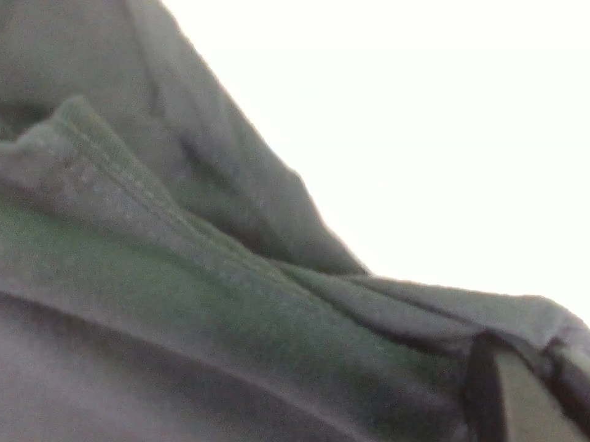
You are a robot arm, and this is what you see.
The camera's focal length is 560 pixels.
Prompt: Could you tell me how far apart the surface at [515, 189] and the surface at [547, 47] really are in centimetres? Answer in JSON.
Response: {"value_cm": 5.2}

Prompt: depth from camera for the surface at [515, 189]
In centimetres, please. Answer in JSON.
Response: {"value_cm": 18.6}

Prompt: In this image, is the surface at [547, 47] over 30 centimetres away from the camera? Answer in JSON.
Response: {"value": false}

